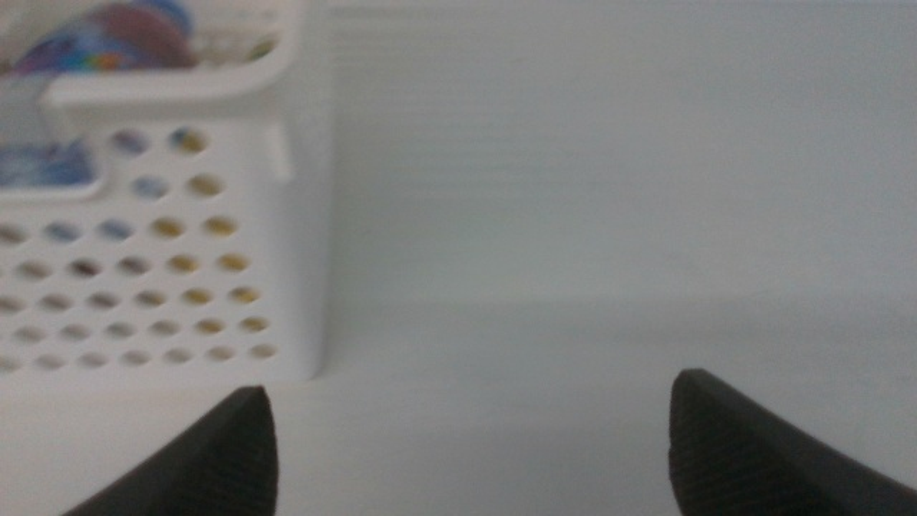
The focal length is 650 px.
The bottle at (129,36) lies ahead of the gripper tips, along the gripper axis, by 186 millimetres.
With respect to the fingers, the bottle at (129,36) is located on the left.
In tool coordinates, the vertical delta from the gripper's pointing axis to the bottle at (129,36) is 61 millimetres up.
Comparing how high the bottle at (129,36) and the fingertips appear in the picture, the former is higher.
